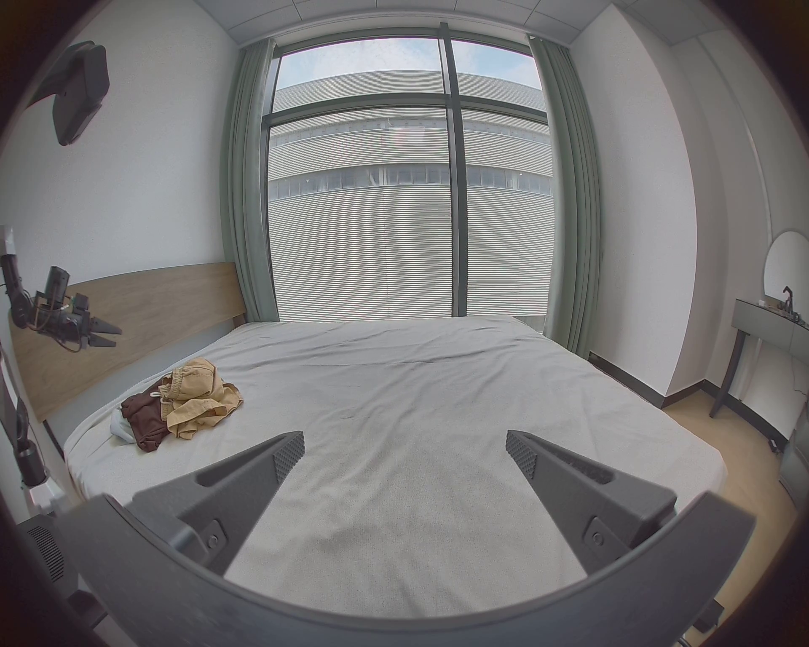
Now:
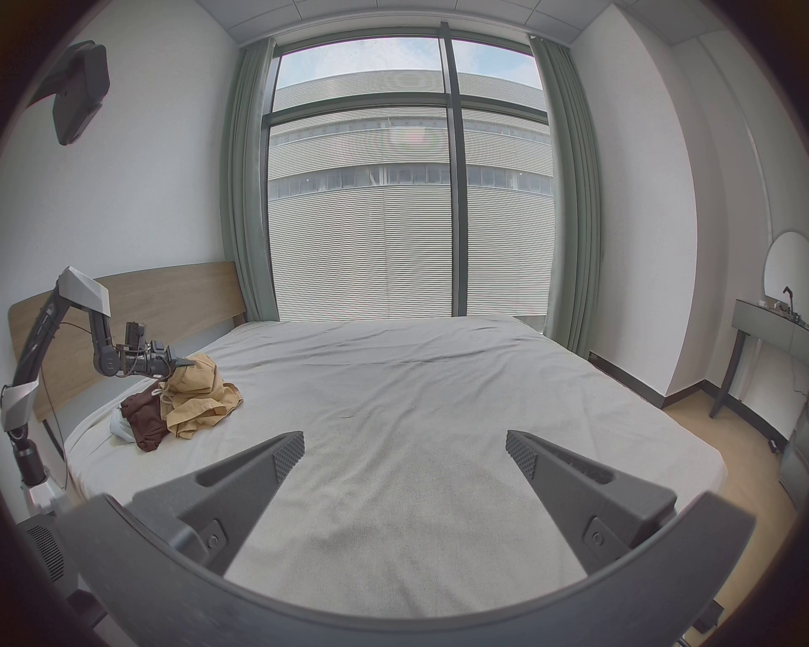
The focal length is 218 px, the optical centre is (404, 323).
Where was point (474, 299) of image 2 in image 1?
[474, 299]
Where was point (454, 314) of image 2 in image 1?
[454, 314]
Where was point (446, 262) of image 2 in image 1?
[445, 262]
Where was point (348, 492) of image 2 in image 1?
[348, 492]
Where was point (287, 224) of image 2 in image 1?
[287, 225]
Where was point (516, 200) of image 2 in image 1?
[515, 199]
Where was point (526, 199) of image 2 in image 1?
[525, 199]
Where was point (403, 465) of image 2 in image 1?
[403, 465]
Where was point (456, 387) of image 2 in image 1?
[456, 387]
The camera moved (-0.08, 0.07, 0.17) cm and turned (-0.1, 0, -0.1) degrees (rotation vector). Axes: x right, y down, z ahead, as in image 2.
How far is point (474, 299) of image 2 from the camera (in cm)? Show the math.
Same point in image 1: (474, 299)
Lens distortion: small
Without the rotation = (474, 299) rotated by (0.1, 0, 0.1) degrees = (474, 299)
Parallax in x = 474 - 474 = 0 px, too small to triangulate
Depth by eye: about 151.0 cm
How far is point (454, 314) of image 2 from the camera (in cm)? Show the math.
Same point in image 1: (454, 314)
Lens distortion: small
Without the rotation = (454, 314) rotated by (0.1, 0, 0.1) degrees = (454, 314)
Parallax in x = 454 - 454 = 0 px, too small to triangulate
Depth by eye: about 157.8 cm
